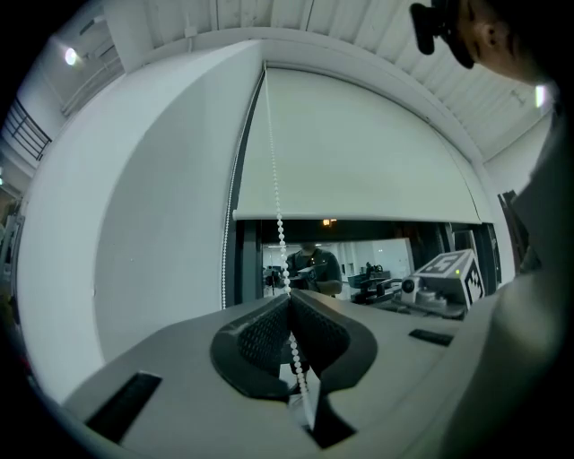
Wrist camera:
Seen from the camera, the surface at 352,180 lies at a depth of 12.8 in.
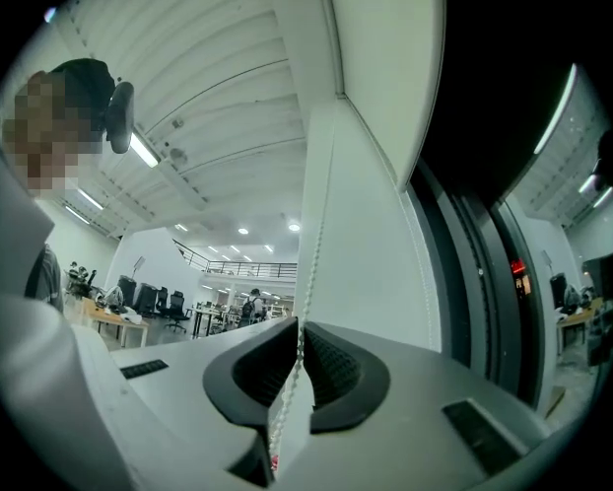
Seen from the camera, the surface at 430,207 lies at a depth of 9.1 in.
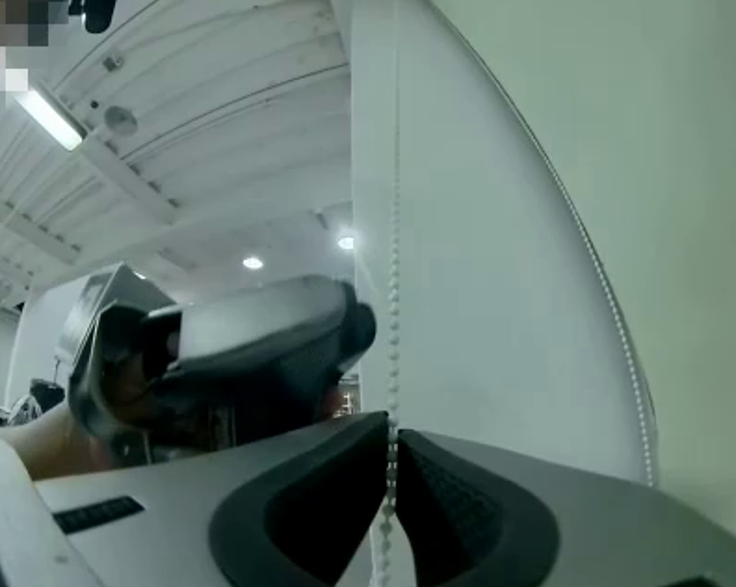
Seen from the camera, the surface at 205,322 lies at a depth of 4.6 in.
